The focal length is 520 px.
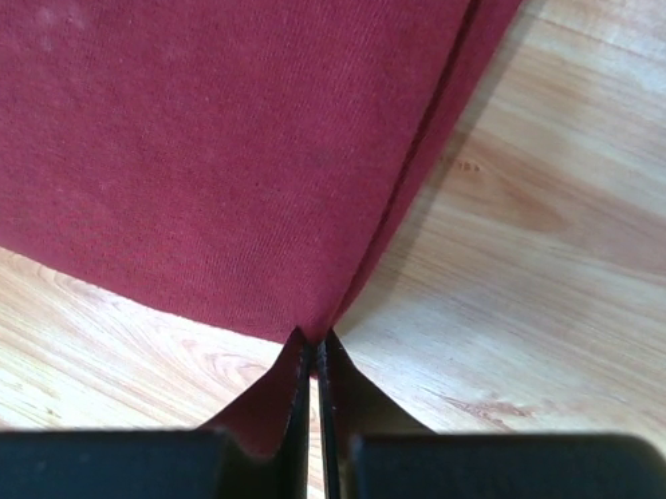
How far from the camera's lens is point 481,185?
0.365ft

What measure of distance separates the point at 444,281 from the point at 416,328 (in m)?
0.02

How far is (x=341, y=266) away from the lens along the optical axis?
0.13m

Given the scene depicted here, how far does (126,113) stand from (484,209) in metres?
0.09

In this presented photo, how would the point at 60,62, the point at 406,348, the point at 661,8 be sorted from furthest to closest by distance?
the point at 406,348, the point at 60,62, the point at 661,8

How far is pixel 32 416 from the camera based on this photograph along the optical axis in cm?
23.8

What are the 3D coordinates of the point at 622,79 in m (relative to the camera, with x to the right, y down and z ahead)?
(0.051, -0.030, 0.093)

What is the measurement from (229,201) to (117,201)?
1.31 inches

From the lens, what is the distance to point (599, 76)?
94mm

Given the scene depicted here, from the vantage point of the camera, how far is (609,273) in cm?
11.3

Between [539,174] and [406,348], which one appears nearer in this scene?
[539,174]

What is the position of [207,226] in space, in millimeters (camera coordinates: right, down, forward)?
(-32, -6, 132)

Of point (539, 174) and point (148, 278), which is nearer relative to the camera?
point (539, 174)

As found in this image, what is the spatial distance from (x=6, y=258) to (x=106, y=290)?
4.2cm

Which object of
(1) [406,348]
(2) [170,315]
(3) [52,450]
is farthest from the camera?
(2) [170,315]

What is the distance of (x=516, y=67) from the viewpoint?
0.10 m

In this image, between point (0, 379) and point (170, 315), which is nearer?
point (170, 315)

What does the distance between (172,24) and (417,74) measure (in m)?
0.05

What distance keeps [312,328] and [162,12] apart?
83mm

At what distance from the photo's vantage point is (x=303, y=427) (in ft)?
0.26

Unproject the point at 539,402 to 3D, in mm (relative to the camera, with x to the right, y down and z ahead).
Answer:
(55, 41, 138)

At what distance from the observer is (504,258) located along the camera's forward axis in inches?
4.68

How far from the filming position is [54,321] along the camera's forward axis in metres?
0.19
